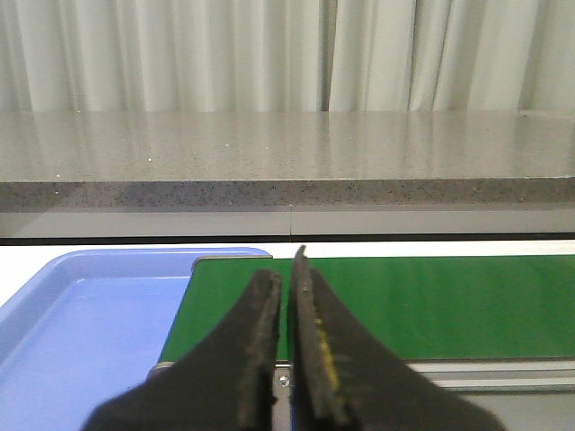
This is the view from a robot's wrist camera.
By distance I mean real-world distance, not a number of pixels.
The straight-line distance between the spot at pixel (312, 294) and the spot at pixel (365, 86) is 1.032 meters.
The spot at pixel (390, 328) appears at a camera distance of 0.331 meters.
In camera coordinates, the spot at pixel (98, 263) has a depth of 0.529 meters.
The camera is separated from the spot at pixel (452, 61) by 1.080 meters.
The spot at pixel (452, 61) and the spot at pixel (98, 263) are 0.928 meters apart.
As far as I can tell, the spot at pixel (454, 48) is 1.067 meters from the camera.
